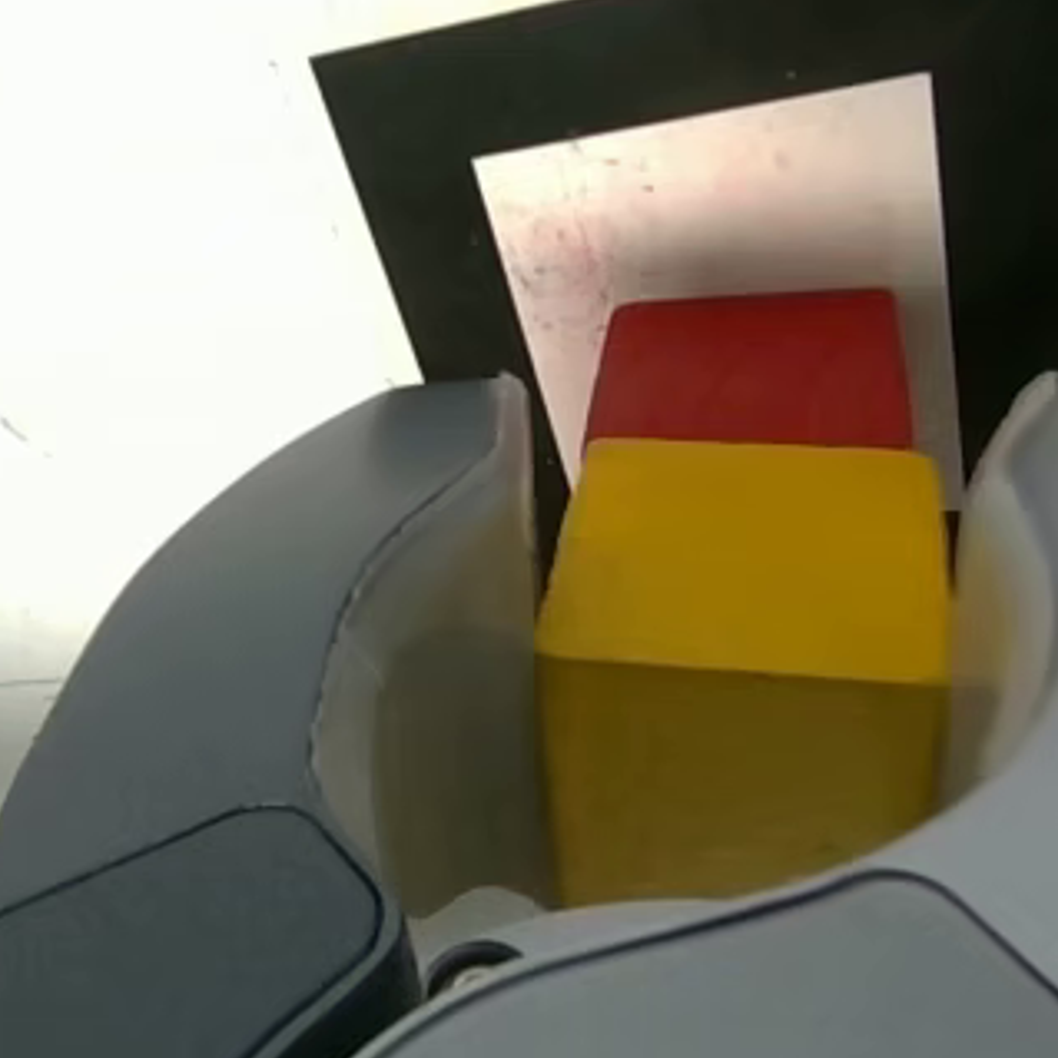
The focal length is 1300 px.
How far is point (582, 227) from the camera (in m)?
0.18
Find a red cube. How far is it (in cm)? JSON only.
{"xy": [727, 369], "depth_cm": 17.0}
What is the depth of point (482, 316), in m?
0.20
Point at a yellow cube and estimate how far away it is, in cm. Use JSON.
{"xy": [744, 611], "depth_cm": 12.6}
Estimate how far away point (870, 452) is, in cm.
14.1
